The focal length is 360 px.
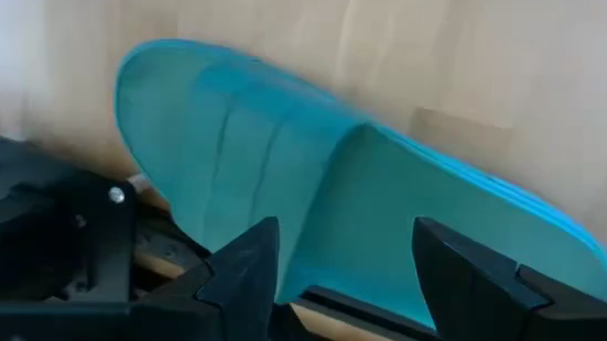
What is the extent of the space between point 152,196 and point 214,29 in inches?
4.43

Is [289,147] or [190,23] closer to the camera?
[289,147]

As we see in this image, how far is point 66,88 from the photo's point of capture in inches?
9.00

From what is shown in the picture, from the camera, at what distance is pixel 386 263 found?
18.7 cm

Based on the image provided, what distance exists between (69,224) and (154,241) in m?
0.06

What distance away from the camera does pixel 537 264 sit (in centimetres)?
16.3

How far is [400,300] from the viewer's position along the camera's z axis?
0.629 feet

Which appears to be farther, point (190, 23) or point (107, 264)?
point (107, 264)

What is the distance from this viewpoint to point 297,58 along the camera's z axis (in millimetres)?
181

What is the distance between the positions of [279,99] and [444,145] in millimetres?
81

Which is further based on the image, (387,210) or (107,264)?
(107,264)

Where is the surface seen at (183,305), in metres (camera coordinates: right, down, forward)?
(-0.019, 0.022, 0.057)

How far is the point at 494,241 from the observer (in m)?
0.17

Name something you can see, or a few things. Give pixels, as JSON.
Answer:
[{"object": "green slide", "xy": [312, 198]}]

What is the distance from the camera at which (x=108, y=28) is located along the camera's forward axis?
0.681ft

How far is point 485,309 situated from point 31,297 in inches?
9.85

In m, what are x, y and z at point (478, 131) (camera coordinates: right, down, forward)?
(0.081, -0.018, 0.163)

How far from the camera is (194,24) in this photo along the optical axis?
0.629ft
